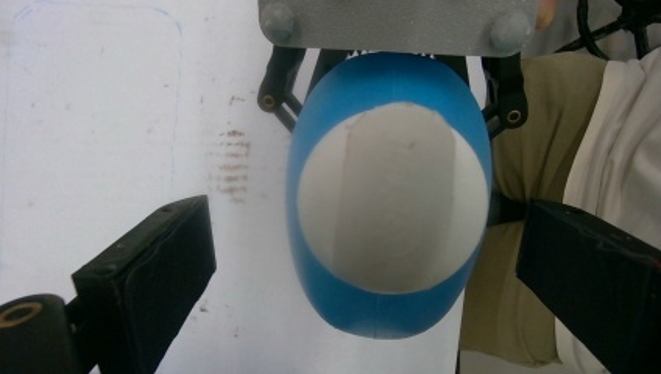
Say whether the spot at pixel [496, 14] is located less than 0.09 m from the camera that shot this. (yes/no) yes
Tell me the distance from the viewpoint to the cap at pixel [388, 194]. 0.052 m or so.
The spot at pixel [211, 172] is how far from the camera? Looks like 0.337 m.
